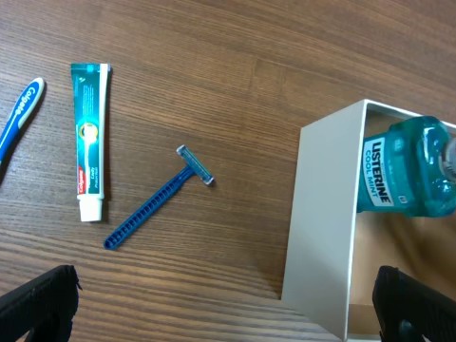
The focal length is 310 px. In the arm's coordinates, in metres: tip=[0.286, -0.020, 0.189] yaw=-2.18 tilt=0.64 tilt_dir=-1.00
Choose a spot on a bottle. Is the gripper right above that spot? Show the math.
Bottle: at (418, 164)
Going straight down, the gripper lands at: (167, 234)
Offset right in the image ≈ 0.162 m
Offset up in the image ≈ 0.056 m
Image right, in the arm's axes = (cos(yaw), sin(yaw)) = (cos(-2.18), sin(-2.18)) = (-0.572, -0.820)
Image up, in the arm's axes = (-sin(yaw), cos(yaw)) = (0.820, -0.572)
Move = offset right × image right + offset up × image up = 0.162 × (-0.572, -0.820) + 0.056 × (0.820, -0.572) = (-0.047, -0.165) m
Target = tip + move = (0.286, -0.020) + (-0.047, -0.165) = (0.239, -0.185) m
Distance to move = √((-0.047)² + (-0.165)²) = 0.172 m
Lined up (within 0.02 m)? 0.172 ≥ 0.02, so no
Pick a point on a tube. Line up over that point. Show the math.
Tube: at (88, 72)
Going straight down, the gripper lands at: (167, 234)
Offset right in the image ≈ -0.077 m
Offset up in the image ≈ 0.145 m
Image right, in the arm's axes = (cos(yaw), sin(yaw)) = (cos(-2.18), sin(-2.18)) = (-0.572, -0.820)
Image up, in the arm's axes = (-sin(yaw), cos(yaw)) = (0.820, -0.572)
Move = offset right × image right + offset up × image up = -0.077 × (-0.572, -0.820) + 0.145 × (0.820, -0.572) = (0.163, -0.020) m
Target = tip + move = (0.286, -0.020) + (0.163, -0.020) = (0.449, -0.040) m
Distance to move = √(0.163² + (-0.020)²) = 0.164 m
Lined up before the move (within 0.02 m)? 0.164 ≥ 0.02, so no
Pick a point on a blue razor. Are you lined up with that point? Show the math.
Blue razor: at (194, 169)
Going straight down, the gripper lands at: (167, 234)
Offset right in the image ≈ 0.022 m
Offset up in the image ≈ 0.061 m
Image right, in the arm's axes = (cos(yaw), sin(yaw)) = (cos(-2.18), sin(-2.18)) = (-0.572, -0.820)
Image up, in the arm's axes = (-sin(yaw), cos(yaw)) = (0.820, -0.572)
Move = offset right × image right + offset up × image up = 0.022 × (-0.572, -0.820) + 0.061 × (0.820, -0.572) = (0.037, -0.053) m
Target = tip + move = (0.286, -0.020) + (0.037, -0.053) = (0.323, -0.073) m
Distance to move = √(0.037² + (-0.053)²) = 0.065 m
Lined up (within 0.02 m)? 0.065 ≥ 0.02, so no
